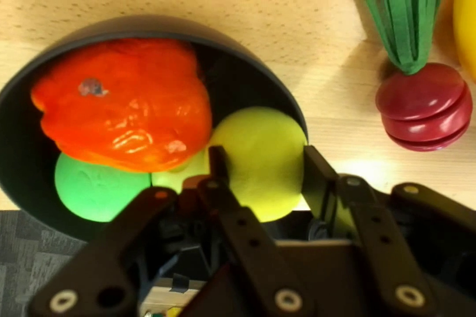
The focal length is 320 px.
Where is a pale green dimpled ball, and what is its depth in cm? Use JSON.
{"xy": [261, 138], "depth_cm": 15.4}
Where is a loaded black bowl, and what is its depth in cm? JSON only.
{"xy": [243, 86], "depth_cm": 20.8}
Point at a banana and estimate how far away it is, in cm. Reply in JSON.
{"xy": [467, 19], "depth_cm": 17.4}
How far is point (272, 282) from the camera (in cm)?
7.2
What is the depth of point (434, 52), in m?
0.213
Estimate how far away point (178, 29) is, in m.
0.132
